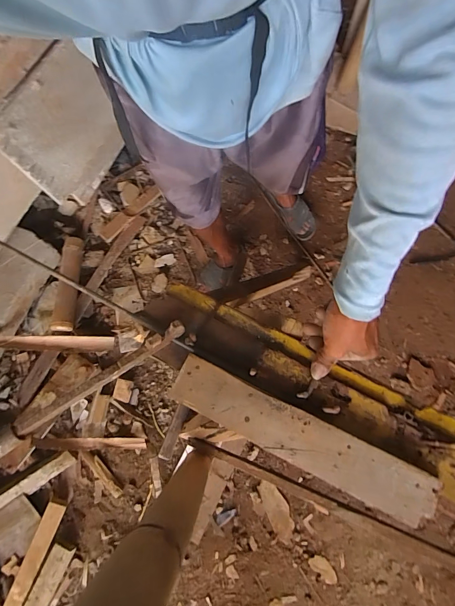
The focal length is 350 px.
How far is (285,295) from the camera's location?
4.266 ft

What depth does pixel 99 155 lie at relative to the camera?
128.3cm

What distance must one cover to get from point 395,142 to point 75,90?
1.243 m

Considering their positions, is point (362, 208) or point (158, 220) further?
point (158, 220)

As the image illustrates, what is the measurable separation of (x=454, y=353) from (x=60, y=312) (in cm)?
136.7

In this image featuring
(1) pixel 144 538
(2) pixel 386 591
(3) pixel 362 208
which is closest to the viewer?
(1) pixel 144 538

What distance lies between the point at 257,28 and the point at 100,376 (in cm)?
42.6

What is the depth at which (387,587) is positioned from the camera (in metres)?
1.054

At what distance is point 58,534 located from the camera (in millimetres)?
1063

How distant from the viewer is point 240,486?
1.140 meters

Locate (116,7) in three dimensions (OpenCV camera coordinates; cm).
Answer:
(-7.8, -20.8, 24.4)

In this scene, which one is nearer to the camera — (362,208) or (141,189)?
(362,208)

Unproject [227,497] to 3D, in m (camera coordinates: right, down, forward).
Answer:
(-0.001, 0.635, 1.131)

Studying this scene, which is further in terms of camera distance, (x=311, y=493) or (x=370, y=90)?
(x=311, y=493)

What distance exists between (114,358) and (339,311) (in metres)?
0.991

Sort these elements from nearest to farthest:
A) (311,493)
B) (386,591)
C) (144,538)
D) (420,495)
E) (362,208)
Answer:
(144,538) → (362,208) → (420,495) → (311,493) → (386,591)

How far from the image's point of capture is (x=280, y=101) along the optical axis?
0.511 metres

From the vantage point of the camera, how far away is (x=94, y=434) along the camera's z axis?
1154mm

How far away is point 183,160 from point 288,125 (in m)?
0.196

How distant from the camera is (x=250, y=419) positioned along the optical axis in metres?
0.417

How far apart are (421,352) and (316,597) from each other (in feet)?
2.794

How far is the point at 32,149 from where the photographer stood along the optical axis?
1.087m

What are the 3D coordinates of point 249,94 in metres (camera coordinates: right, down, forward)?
(0.028, -0.265, 0.441)
